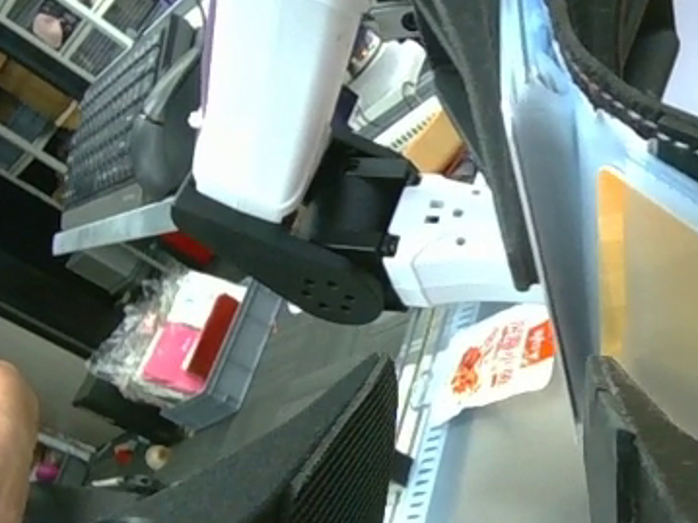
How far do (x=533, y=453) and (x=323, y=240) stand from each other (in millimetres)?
307

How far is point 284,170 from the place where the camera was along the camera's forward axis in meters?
0.42

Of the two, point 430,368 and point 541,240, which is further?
point 430,368

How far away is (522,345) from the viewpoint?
2.448 feet

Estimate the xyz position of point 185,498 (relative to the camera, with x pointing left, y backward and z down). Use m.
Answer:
(0.016, -0.089, 0.024)

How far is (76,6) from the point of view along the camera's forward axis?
13.658ft

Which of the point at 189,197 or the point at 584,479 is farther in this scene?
the point at 584,479

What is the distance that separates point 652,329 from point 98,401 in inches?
163.40

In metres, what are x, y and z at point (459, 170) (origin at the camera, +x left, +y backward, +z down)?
(-0.123, -0.907, -0.099)

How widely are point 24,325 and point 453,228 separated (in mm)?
4010

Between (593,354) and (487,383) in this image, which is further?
(487,383)

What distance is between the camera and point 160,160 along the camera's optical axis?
56.7cm

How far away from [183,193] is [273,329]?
3370 millimetres

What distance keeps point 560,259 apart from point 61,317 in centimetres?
435.4

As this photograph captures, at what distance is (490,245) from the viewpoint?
434mm

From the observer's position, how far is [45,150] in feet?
16.02

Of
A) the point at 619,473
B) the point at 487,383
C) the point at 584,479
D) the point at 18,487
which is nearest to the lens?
the point at 619,473

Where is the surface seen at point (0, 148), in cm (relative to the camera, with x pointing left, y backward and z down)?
(168.7, -460.9, -56.3)

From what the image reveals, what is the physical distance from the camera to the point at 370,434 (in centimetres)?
11.9

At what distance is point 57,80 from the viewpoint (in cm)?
443.9

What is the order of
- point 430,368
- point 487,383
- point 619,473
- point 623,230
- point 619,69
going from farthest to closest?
point 430,368
point 487,383
point 619,69
point 623,230
point 619,473

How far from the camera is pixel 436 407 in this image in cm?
81.1

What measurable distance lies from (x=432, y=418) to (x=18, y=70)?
427.2 centimetres
